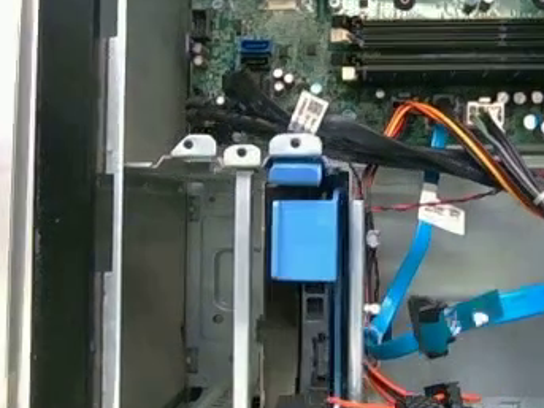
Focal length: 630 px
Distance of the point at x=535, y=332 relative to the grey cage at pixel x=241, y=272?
The distance is about 212 mm.
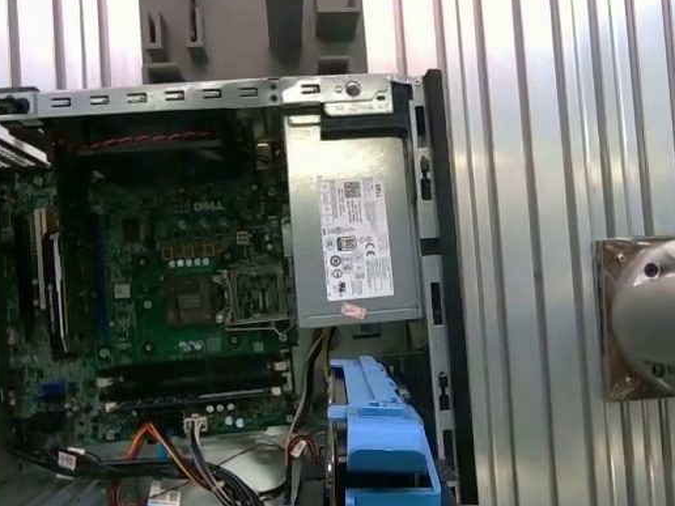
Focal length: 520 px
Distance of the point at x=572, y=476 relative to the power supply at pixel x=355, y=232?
The distance is about 357 mm.
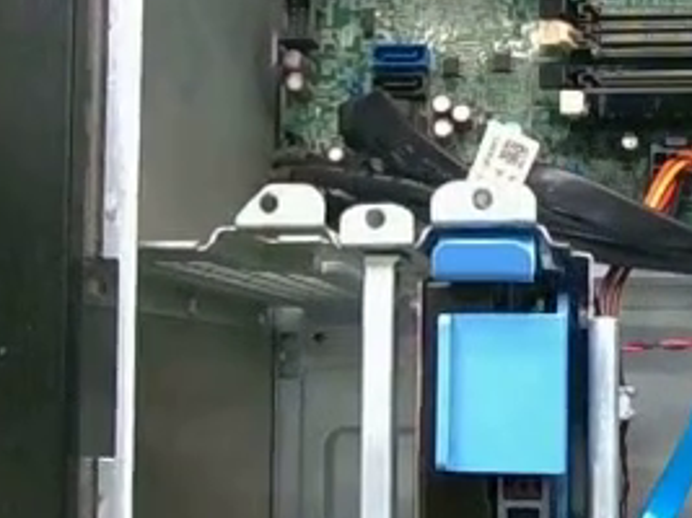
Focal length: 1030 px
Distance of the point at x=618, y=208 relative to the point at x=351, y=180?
The distance is about 70 mm.
